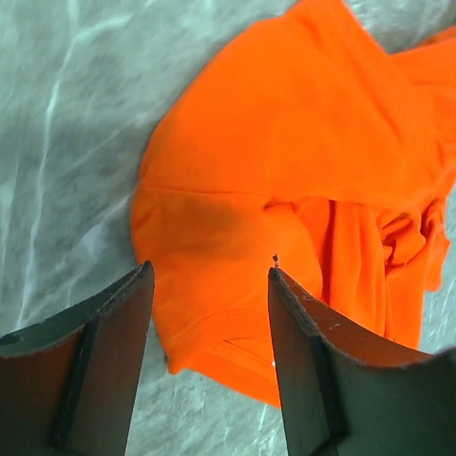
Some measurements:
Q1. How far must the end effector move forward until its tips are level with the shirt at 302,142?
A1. 0.105 meters forward.

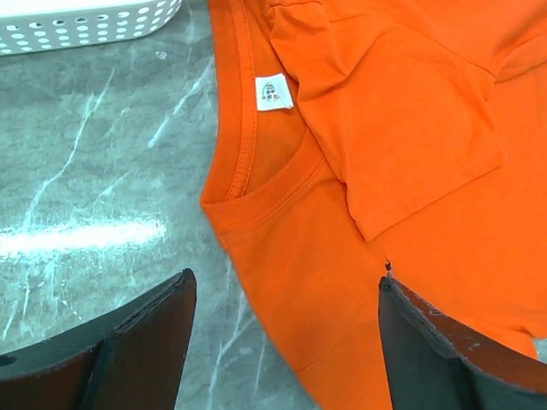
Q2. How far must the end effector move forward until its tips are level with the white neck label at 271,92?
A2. 0.202 meters forward.

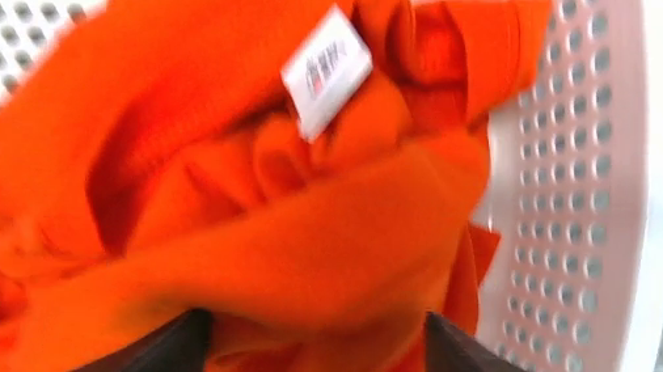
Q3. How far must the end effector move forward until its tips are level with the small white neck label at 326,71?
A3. 0.051 meters forward.

